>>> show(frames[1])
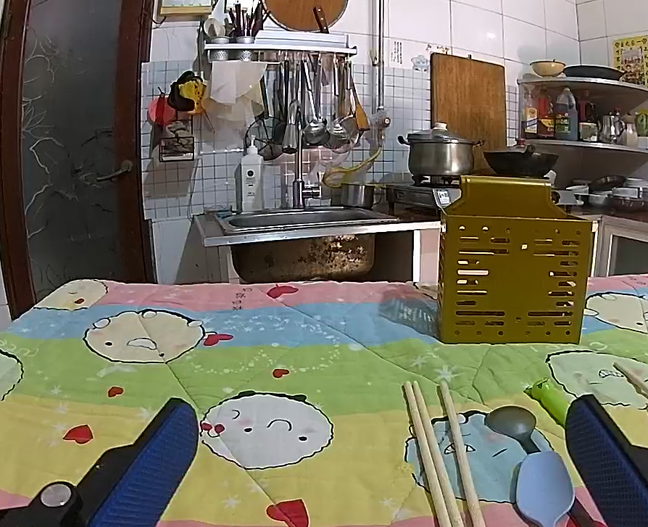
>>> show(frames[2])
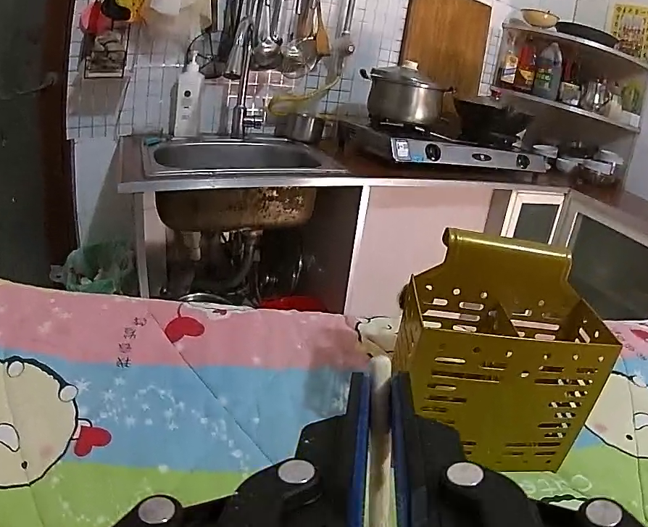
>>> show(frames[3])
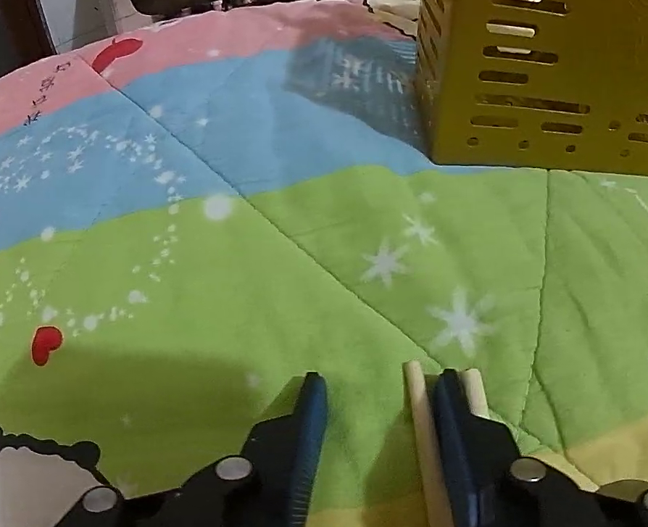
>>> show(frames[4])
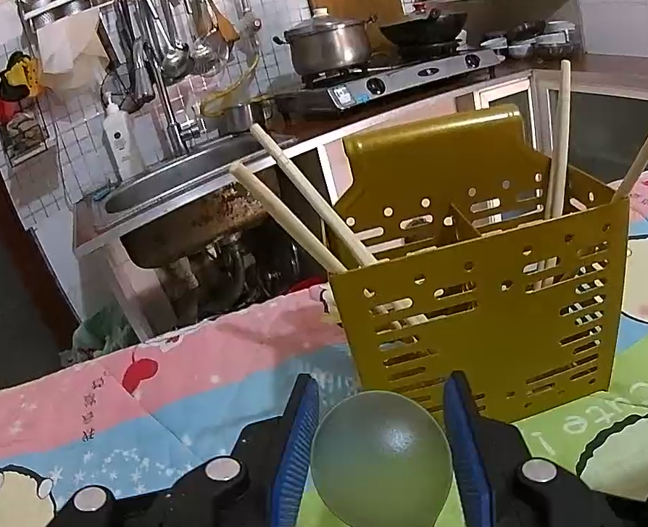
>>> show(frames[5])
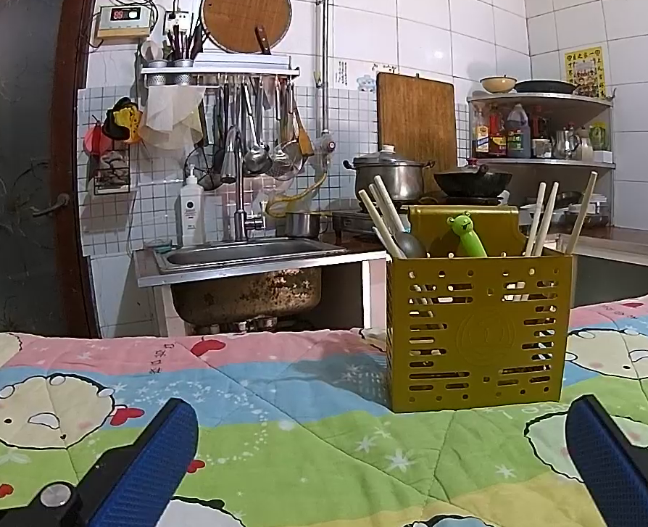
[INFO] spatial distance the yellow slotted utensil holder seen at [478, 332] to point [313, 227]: 1.35 meters
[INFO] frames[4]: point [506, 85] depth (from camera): 1.37 meters
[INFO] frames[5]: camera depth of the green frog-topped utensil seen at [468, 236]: 0.39 meters
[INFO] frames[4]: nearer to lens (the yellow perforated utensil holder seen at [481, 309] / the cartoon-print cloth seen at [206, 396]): the yellow perforated utensil holder
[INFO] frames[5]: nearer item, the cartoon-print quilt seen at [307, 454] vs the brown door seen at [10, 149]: the cartoon-print quilt
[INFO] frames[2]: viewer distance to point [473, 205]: 1.43 meters
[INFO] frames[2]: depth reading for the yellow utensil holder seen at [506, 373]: 0.27 meters
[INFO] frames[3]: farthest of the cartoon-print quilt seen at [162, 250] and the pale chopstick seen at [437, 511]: the cartoon-print quilt
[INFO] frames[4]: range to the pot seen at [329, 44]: 1.20 meters
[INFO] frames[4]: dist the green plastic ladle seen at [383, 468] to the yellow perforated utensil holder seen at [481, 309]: 0.12 meters
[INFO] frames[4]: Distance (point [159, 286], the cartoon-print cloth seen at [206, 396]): 1.32 meters
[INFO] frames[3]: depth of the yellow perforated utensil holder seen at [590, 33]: 0.13 meters
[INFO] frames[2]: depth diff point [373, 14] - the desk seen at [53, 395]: 1.21 meters
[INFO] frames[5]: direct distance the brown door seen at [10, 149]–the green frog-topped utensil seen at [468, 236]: 1.63 meters
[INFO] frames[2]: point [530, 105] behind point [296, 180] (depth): 0.89 meters
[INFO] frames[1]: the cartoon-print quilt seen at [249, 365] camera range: 0.39 meters
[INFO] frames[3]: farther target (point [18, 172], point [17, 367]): point [18, 172]
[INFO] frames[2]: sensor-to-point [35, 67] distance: 1.15 meters
